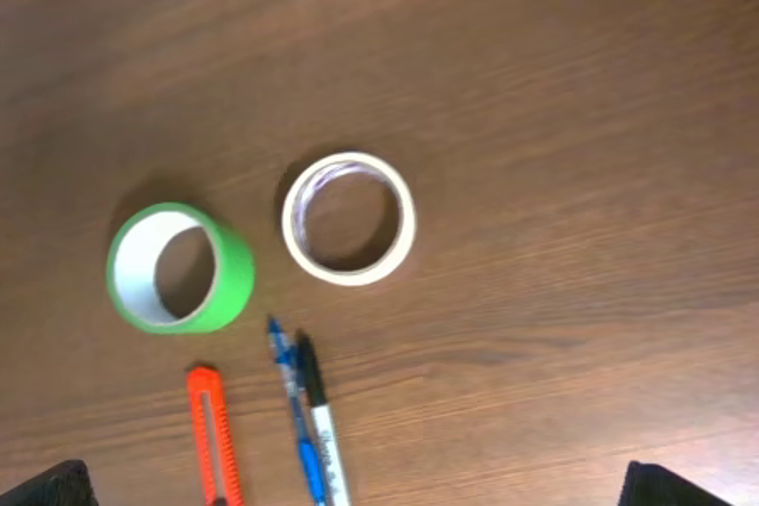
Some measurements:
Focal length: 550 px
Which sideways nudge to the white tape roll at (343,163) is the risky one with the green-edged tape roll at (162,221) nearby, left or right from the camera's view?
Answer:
left
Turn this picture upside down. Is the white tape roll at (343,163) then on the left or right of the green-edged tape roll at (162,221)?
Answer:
left
